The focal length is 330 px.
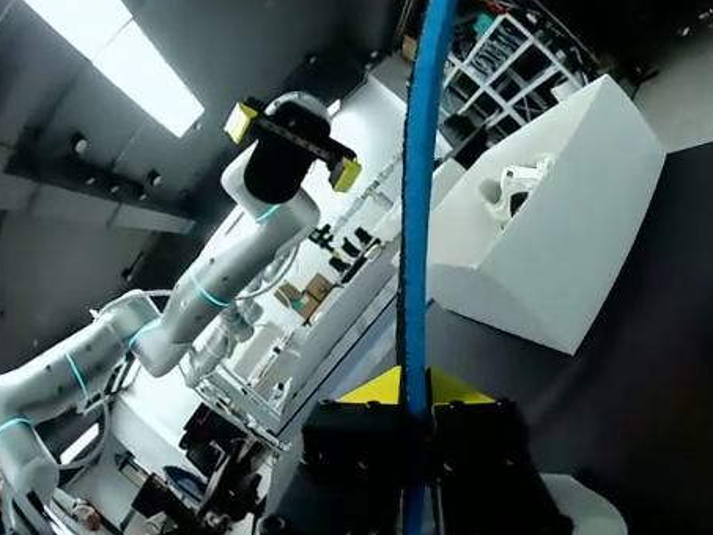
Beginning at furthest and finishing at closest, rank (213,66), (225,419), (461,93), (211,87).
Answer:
1. (461,93)
2. (211,87)
3. (213,66)
4. (225,419)

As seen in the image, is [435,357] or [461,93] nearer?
[435,357]

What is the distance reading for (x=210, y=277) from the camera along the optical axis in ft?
1.737

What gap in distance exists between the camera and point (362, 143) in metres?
4.576

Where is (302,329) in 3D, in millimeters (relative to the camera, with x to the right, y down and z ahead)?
(-755, 856, 4499)

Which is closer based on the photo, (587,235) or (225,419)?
(587,235)

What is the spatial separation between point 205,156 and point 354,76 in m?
2.550

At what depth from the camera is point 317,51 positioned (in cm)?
423.6

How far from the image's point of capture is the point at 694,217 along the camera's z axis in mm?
189

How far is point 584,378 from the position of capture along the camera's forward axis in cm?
22.7

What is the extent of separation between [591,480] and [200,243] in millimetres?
5188

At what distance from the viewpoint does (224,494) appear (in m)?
1.407

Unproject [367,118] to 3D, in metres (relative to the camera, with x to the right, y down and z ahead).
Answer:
(0.105, -2.207, 4.587)

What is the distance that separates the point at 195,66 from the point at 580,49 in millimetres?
3763

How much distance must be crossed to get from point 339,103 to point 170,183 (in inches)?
106.72

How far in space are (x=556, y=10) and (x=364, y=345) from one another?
3.329 m

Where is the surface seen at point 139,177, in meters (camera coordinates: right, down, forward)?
(-2.622, -0.981, 3.190)

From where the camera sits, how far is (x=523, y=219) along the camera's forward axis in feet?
0.793

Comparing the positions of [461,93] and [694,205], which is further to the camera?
[461,93]

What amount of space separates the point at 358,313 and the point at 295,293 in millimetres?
3160

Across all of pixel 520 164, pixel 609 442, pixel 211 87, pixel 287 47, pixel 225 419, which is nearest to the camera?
pixel 609 442

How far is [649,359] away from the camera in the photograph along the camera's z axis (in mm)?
173

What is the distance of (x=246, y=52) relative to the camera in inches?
123.45
